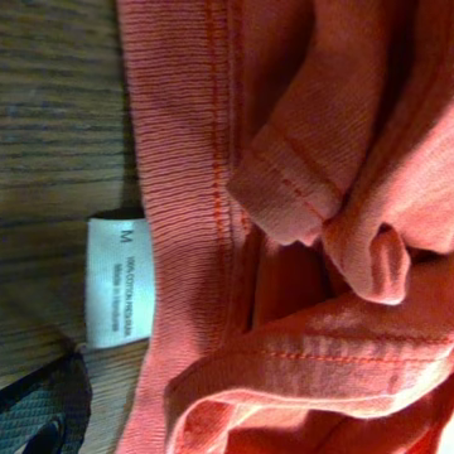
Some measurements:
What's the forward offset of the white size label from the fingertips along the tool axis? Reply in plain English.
About 0.6 cm along the axis.

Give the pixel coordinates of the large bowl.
I don't see any large bowl in this image.

